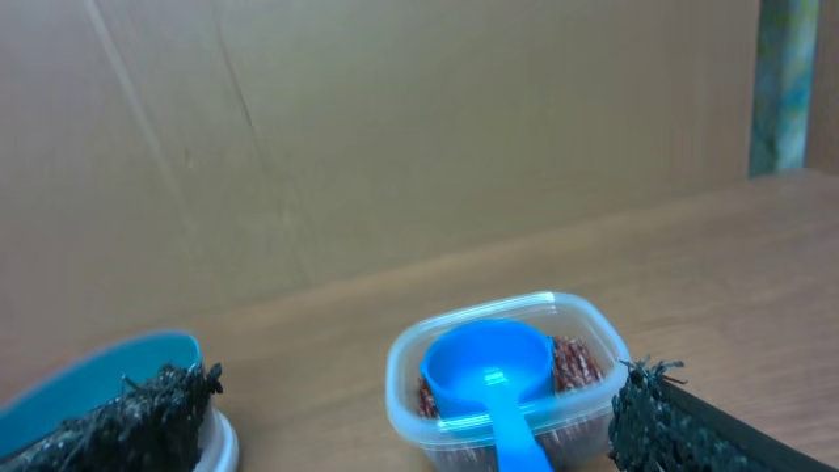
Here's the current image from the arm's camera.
What about the blue scoop at [488, 362], within 32 centimetres of the jaw tips?
(A) Yes
(B) No
A
